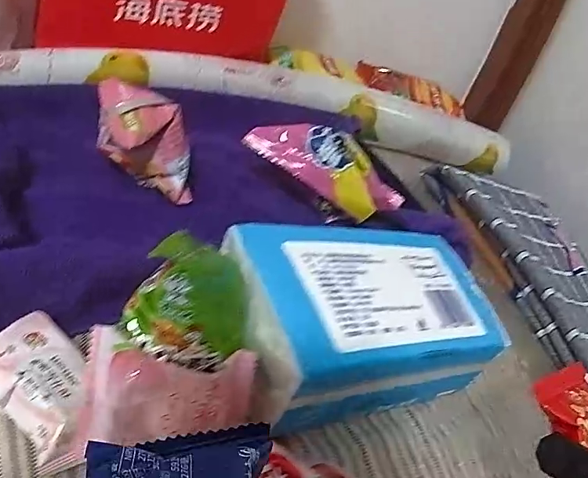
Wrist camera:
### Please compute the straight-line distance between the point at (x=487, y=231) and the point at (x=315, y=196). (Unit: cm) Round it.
20

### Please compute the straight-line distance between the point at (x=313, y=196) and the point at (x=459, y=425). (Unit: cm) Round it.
19

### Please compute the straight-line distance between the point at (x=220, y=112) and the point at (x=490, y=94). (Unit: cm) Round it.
56

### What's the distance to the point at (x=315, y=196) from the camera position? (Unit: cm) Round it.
37

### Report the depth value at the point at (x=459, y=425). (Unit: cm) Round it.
27

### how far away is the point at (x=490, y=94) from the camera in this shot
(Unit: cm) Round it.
77

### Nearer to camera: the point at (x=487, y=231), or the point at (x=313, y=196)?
point at (x=313, y=196)

